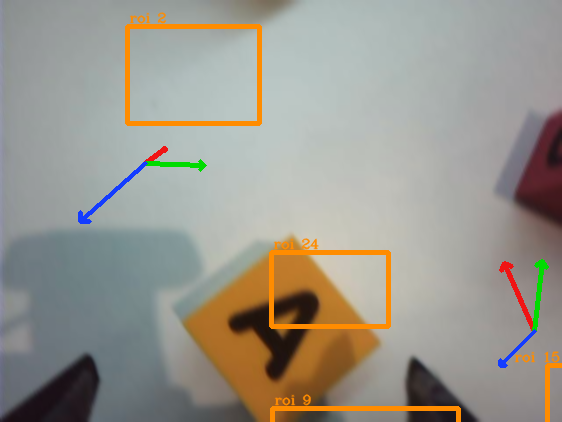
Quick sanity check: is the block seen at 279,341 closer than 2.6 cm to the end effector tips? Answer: no
